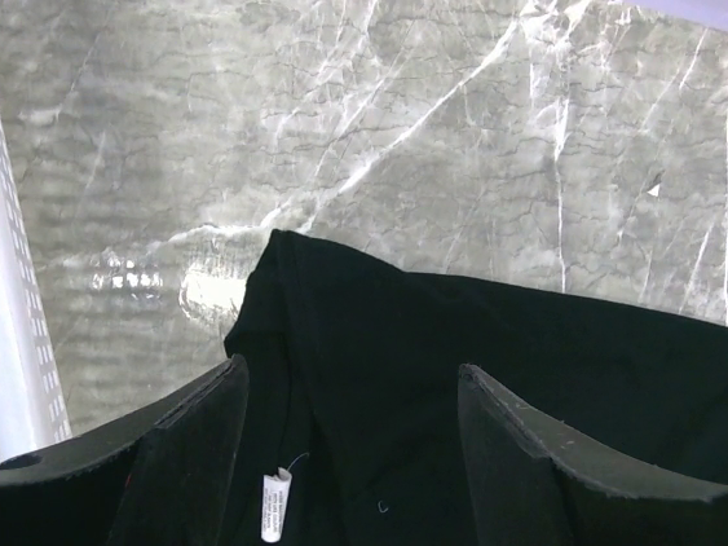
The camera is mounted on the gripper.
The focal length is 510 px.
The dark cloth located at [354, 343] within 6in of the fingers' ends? Yes
